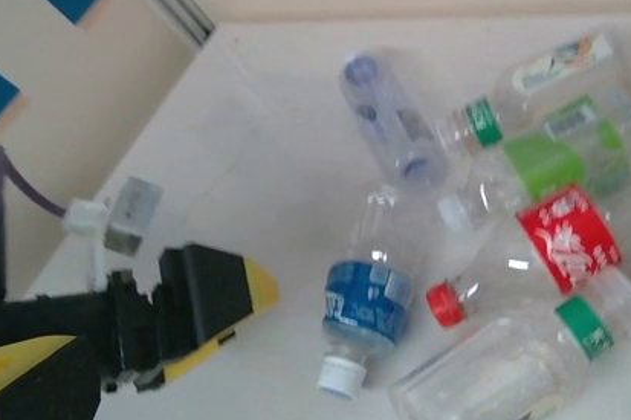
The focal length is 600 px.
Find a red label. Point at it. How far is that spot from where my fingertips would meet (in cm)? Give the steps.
Where the fingertips would meet: pixel (387, 368), depth: about 9.4 cm
Red label: pixel (570, 234), depth: about 37.7 cm
Ahead = object depth - fingertip depth = 37.7 - 9.4 = 28.3 cm
Right of the fingertips: about 11.9 cm
Down from the fingertips: about 1.7 cm
Distance = sqrt(ahead^2 + right^2 + down^2) = sqrt(28.3^2 + 11.9^2 + 1.7^2) = 30.7 cm
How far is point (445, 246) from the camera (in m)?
0.482
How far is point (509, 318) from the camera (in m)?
0.378
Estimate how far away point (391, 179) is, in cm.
50.9
